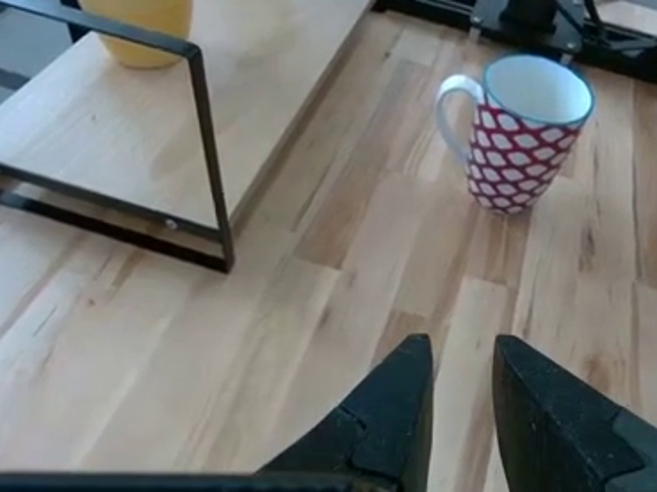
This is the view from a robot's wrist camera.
**Question:** What side-to-side motion aligns the claw with the red-patterned mug at 520,129?
**Answer:** 6 centimetres right

**Question:** How far should the end effector advance along its axis to be level with the red-patterned mug at 520,129?
**Answer:** About 32 centimetres

